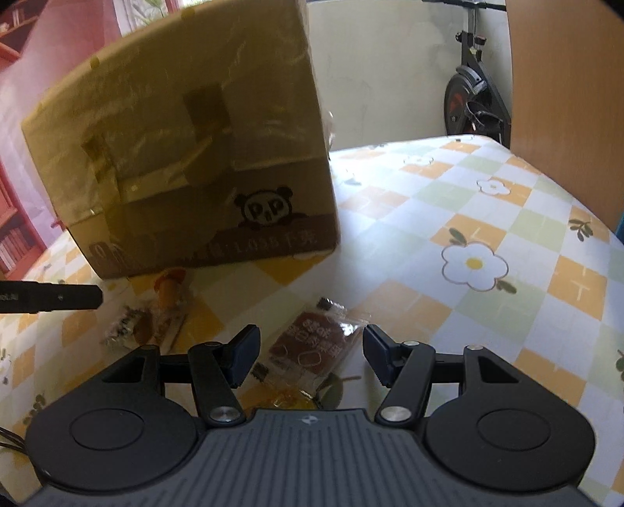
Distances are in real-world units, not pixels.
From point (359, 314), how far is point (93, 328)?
25.6 cm

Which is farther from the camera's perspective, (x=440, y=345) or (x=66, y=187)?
(x=66, y=187)

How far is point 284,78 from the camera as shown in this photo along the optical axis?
0.159 m

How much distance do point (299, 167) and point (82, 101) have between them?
0.192m

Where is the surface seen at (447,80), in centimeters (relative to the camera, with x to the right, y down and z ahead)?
(75.9, -97.2, 123.6)

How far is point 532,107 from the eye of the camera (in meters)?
0.301

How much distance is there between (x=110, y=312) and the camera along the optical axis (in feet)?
0.790

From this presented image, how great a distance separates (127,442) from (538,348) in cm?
20.0

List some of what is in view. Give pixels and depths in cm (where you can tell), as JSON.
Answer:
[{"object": "brown snack packet", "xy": [312, 347], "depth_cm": 17.2}, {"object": "flowered checked cloth", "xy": [476, 265], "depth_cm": 19.6}, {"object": "exercise bike", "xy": [472, 94], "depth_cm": 90.0}, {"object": "wooden panel", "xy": [566, 98]}]

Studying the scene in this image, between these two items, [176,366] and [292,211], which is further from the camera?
[292,211]

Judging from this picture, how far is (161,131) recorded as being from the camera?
179 mm

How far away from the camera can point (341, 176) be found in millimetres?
357

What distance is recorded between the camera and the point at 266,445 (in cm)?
4.6

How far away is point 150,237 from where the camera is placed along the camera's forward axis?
238 mm

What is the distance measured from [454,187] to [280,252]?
203 millimetres

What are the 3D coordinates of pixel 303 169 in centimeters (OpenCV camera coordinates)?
(-0.3, -6.4, 20.1)

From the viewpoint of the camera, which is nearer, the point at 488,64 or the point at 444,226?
the point at 444,226

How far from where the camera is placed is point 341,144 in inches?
61.48
